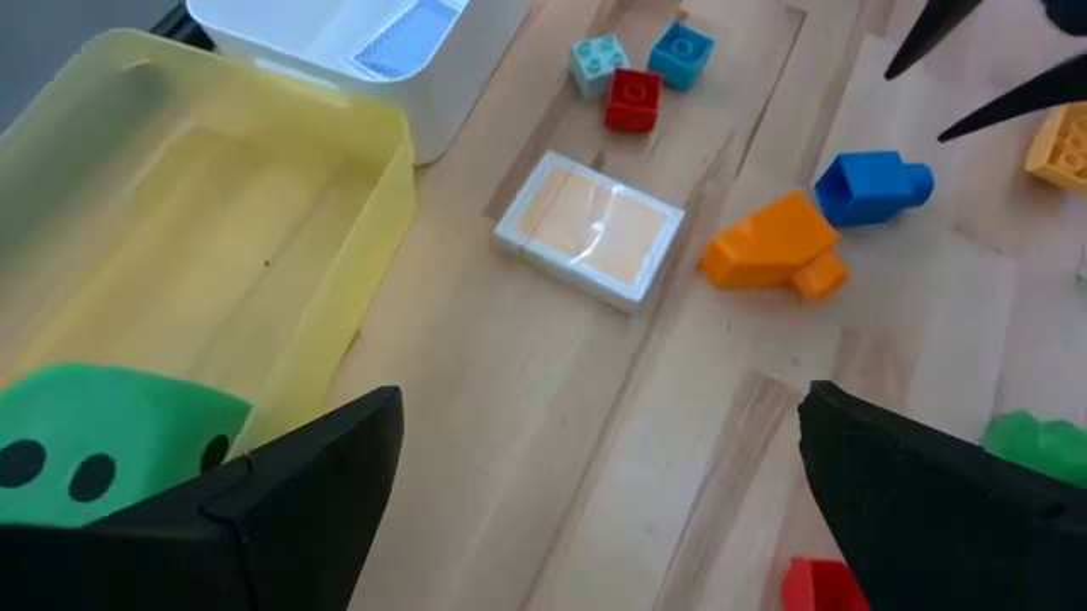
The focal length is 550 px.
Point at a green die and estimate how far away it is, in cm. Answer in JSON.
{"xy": [114, 431], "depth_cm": 19.9}
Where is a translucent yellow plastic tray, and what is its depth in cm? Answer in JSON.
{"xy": [209, 189], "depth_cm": 33.3}
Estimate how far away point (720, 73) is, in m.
0.38
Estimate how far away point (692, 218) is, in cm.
33.8
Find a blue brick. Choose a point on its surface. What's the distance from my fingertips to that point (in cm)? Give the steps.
Where the fingertips would meet: at (599, 407), depth ≈ 11.0 cm
Blue brick: at (873, 185), depth ≈ 31.2 cm
Ahead = object depth - fingertip depth = 31.2 - 11.0 = 20.2 cm
Right of the fingertips ≈ 17.6 cm
Down from the fingertips ≈ -9.1 cm
Total distance = sqrt(ahead^2 + right^2 + down^2) = sqrt(20.2^2 + 17.6^2 + (-9.1)^2) = 28.3 cm
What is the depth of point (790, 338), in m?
0.31
